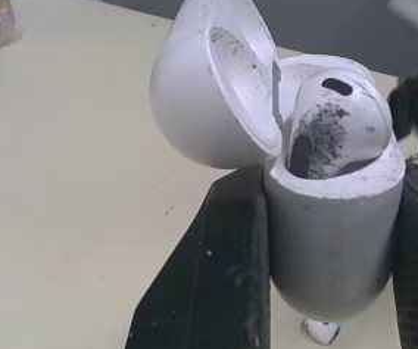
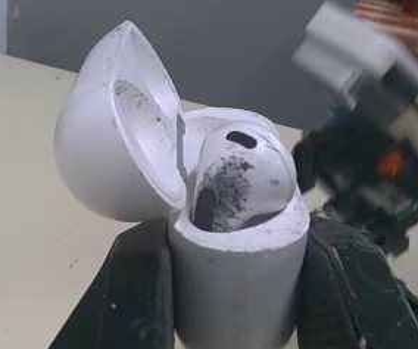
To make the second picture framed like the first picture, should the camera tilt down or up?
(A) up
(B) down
B

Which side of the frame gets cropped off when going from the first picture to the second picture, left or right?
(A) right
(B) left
B

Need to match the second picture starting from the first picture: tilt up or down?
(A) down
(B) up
B

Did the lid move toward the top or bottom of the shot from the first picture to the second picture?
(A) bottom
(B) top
A

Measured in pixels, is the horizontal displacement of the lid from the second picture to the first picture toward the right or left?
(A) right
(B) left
A

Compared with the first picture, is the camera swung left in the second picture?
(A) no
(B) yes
A

